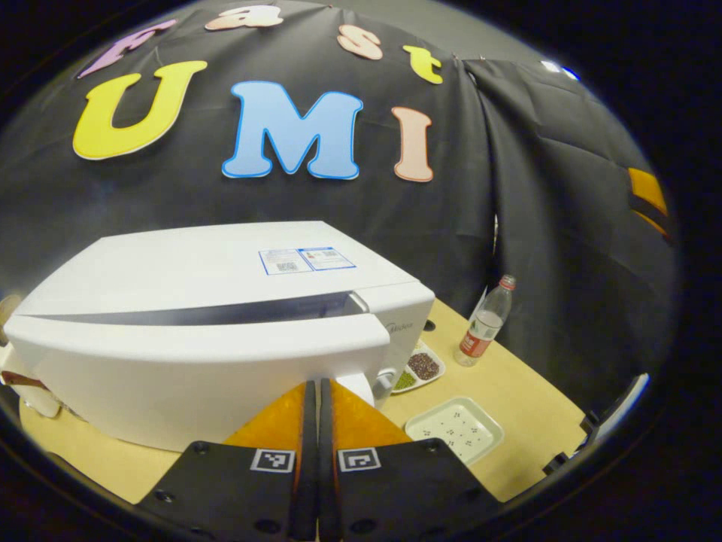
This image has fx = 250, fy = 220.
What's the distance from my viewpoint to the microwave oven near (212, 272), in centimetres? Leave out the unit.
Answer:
18
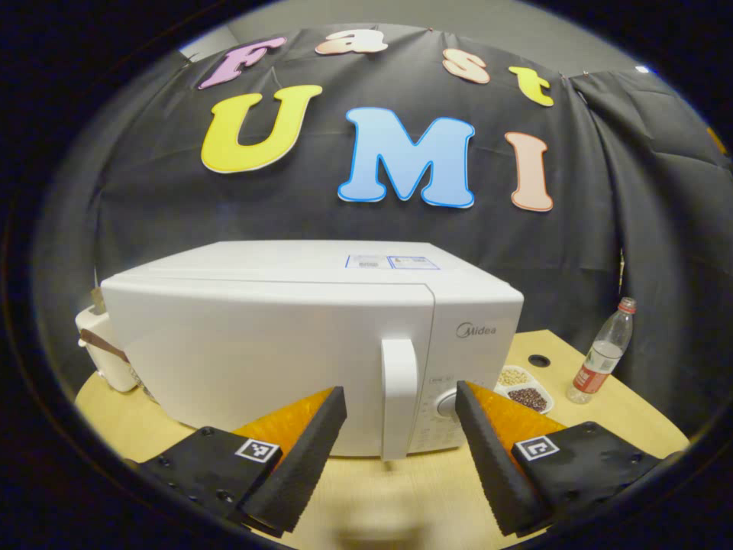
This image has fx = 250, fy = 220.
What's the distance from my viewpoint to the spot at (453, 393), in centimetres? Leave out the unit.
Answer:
18
